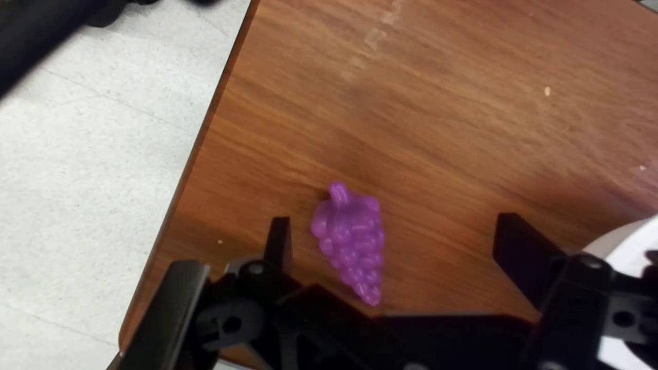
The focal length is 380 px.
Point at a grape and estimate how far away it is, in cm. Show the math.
Location: (355, 241)
Opposite edges: (319, 242), (384, 245)
Apparent span = √((384 - 319)² + (245 - 242)²) = 65 px
Actual span ≈ 3.7 cm
Distance = focal length · actual span / apparent span = 380 · 3.7 / 65 = 21.6 cm
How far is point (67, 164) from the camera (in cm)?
92.9
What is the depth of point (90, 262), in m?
0.970
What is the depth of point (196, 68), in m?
0.911
